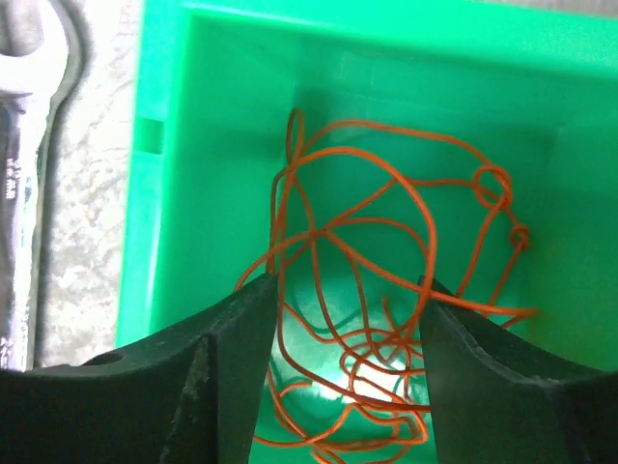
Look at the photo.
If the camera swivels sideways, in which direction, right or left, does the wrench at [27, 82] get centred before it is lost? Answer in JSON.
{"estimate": "left"}
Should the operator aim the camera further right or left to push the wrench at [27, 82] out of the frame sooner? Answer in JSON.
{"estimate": "right"}
